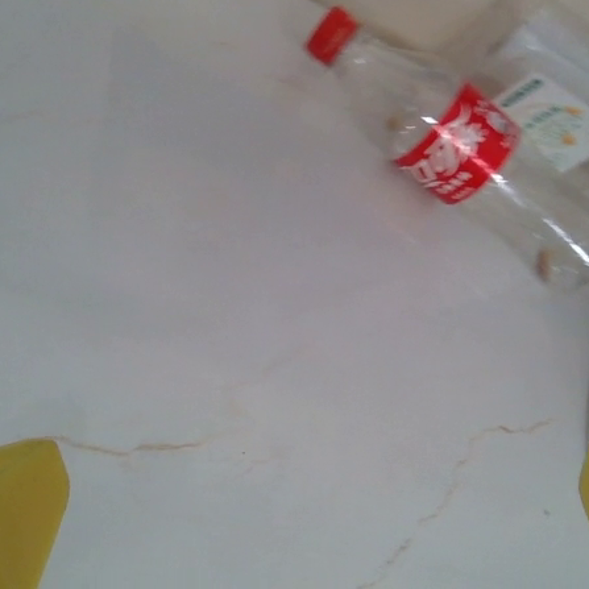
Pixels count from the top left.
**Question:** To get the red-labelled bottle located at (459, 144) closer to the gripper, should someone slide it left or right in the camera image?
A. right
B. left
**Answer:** B

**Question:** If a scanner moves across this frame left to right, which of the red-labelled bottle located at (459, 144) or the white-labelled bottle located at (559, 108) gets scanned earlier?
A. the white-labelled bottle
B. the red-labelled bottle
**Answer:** B

